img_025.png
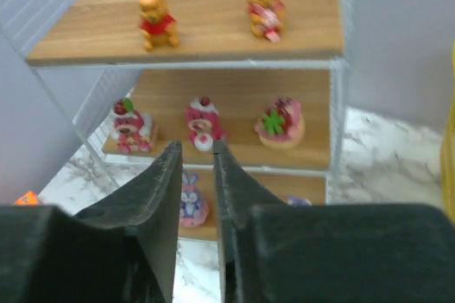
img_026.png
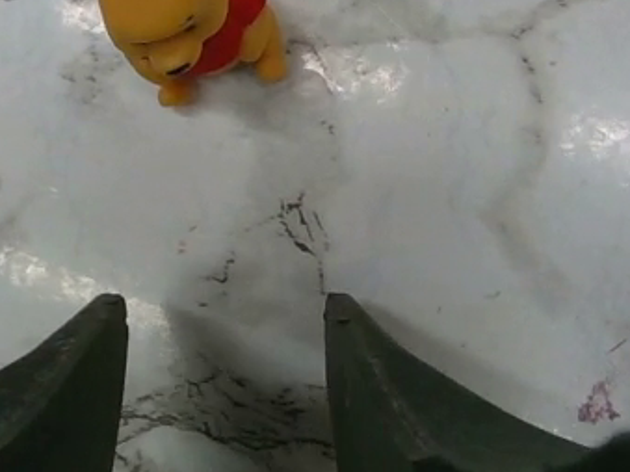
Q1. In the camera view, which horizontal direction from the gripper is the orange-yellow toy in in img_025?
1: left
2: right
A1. 1

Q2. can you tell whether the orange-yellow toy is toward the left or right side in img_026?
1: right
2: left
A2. 2

